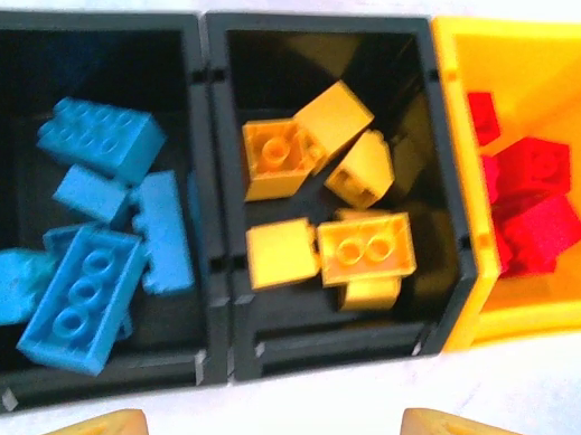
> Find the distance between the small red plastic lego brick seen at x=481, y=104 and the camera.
29.3 cm
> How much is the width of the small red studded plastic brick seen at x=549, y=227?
4.4 cm
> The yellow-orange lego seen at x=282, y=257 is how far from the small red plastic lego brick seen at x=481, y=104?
17.9 cm
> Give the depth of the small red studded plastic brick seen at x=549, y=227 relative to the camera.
25.8 cm
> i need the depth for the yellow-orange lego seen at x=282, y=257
24.1 cm
